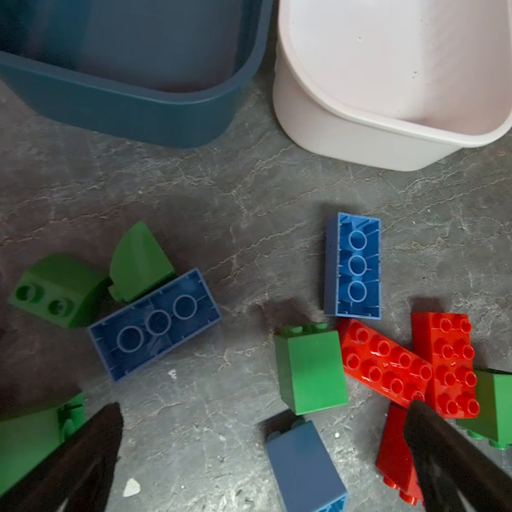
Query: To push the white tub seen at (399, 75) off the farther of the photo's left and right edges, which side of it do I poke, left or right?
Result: right
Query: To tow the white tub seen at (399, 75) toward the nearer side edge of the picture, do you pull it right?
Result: yes
